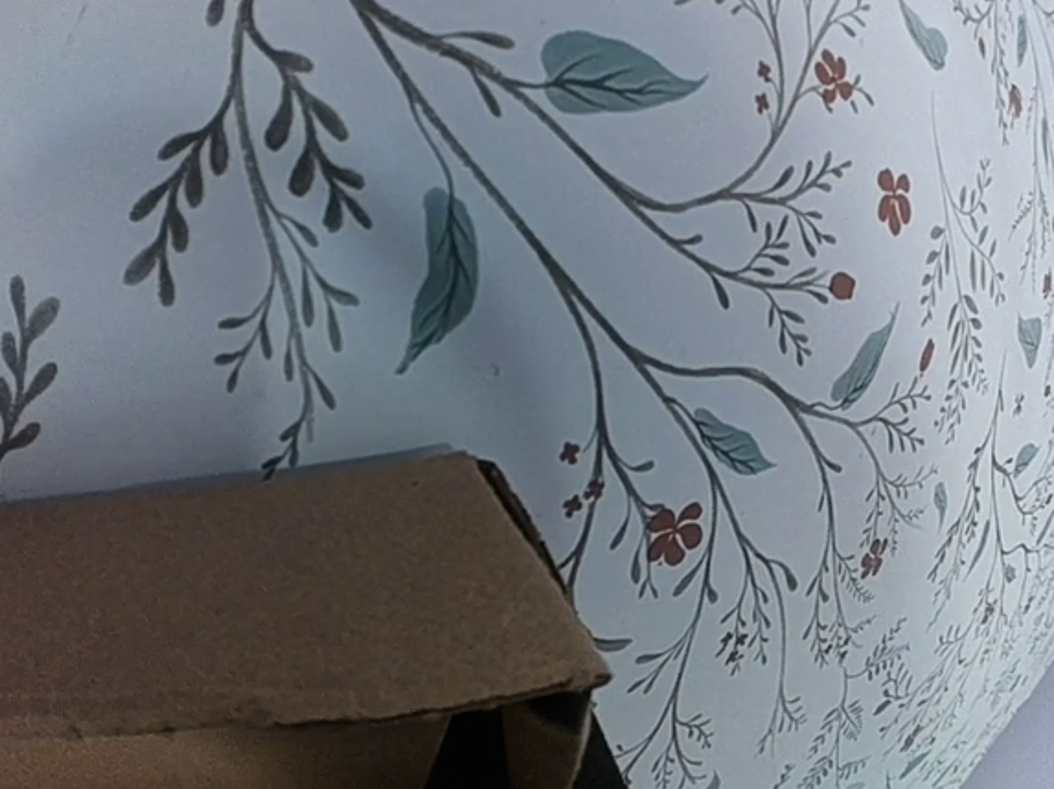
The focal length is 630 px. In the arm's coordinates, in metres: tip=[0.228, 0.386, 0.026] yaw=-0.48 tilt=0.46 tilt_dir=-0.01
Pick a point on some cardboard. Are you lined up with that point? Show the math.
Cardboard: at (348, 637)
Spot straight below the gripper: (484, 624)
Error right in the image ≈ -0.026 m
Error up in the image ≈ 0.029 m (as if seen from straight overhead; perspective puts the point's pixel below the landing spot)
Image right, in the arm's axes = (cos(yaw), sin(yaw)) = (cos(-0.48), sin(-0.48)) = (0.887, -0.462)
Image up, in the arm's axes = (-sin(yaw), cos(yaw)) = (0.462, 0.887)
Move = error right × image right + error up × image up = -0.026 × (0.887, -0.462) + 0.029 × (0.462, 0.887) = (-0.010, 0.038) m
Target = tip + move = (0.228, 0.386) + (-0.010, 0.038) = (0.218, 0.424) m
Distance to move = √((-0.010)² + 0.038²) = 0.039 m
Lined up (within 0.02 m)? 0.039 ≥ 0.02, so no
